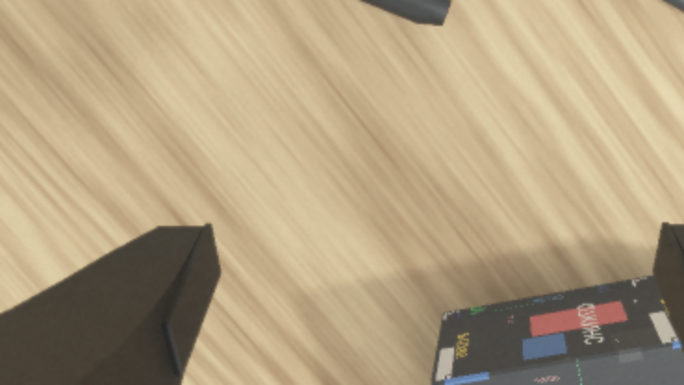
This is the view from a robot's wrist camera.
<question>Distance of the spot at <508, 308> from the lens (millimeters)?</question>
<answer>233</answer>
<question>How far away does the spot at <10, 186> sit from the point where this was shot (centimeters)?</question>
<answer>26.3</answer>
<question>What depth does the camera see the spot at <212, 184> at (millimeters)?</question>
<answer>249</answer>
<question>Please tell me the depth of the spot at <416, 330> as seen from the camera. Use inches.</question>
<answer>9.8</answer>
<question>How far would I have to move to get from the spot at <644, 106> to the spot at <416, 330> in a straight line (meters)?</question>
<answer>0.102</answer>
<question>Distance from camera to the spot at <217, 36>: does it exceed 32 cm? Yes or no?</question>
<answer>no</answer>
